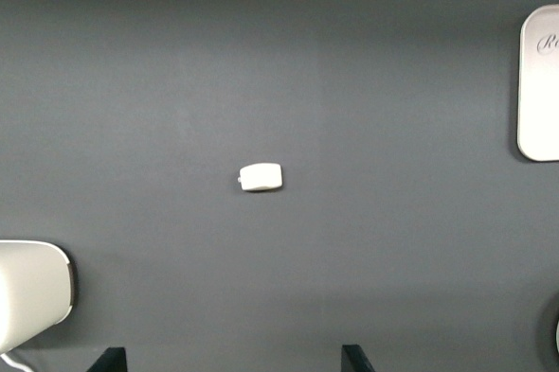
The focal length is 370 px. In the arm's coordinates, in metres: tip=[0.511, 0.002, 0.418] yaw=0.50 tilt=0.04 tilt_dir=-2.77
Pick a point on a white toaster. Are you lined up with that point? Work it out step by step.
White toaster: pixel (10, 298)
Where the gripper would land: (262, 247)
Gap right in the picture ≈ -0.309 m
Gap up in the picture ≈ -0.040 m
Picture right, in the arm's axes = (cos(yaw), sin(yaw)) = (cos(0.50), sin(0.50)) = (0.878, 0.479)
Picture up, in the arm's axes = (-sin(yaw), cos(yaw)) = (-0.479, 0.878)
Move = gap right × picture right + gap up × picture up = -0.309 × (0.878, 0.479) + (-0.040) × (-0.479, 0.878) = (-0.252, -0.183) m
Goal = tip + move = (0.511, 0.002) + (-0.252, -0.183) = (0.259, -0.181) m
Length of the move = √((-0.252)² + (-0.183)²) = 0.311 m
Lined up (within 0.02 m)? 0.311 ≥ 0.02, so no
